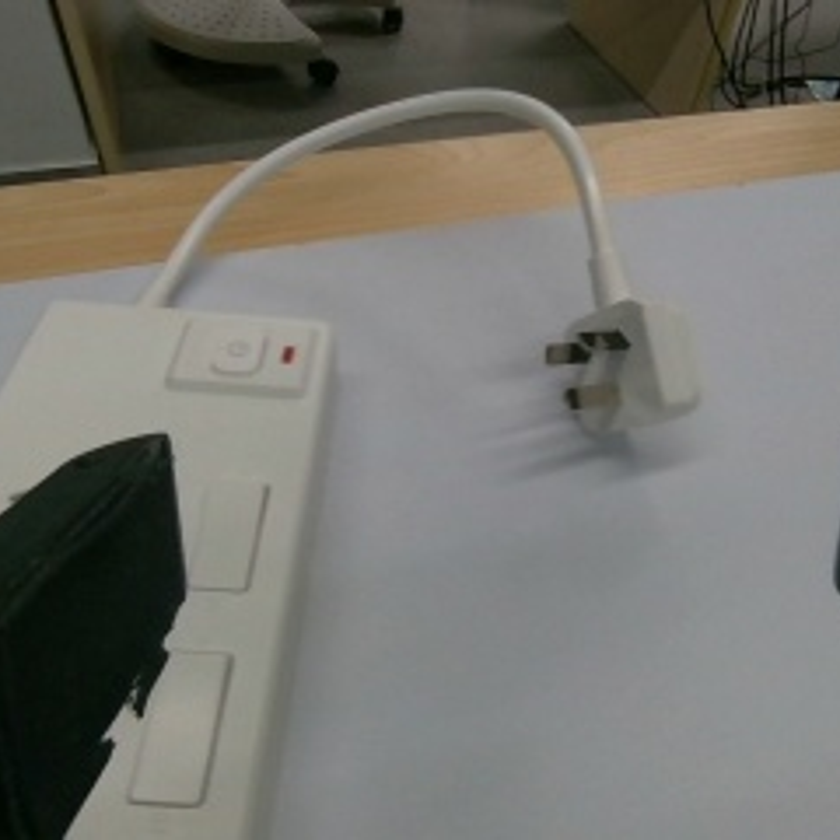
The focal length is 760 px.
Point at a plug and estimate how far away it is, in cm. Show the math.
Position in the image: (628, 344)
Edges: (563, 392), (690, 341)
Span in the image = √((690 − 563)² + (392 − 341)²) = 137 px
True span ≈ 3.8 cm
Distance from the camera = focal length × true span ÷ span in the image = 760 × 3.8 ÷ 137 = 21.1 cm
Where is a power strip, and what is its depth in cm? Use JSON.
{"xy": [127, 372], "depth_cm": 21.0}
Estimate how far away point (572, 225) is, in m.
0.314
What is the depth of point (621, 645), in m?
0.195
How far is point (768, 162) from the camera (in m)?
0.401
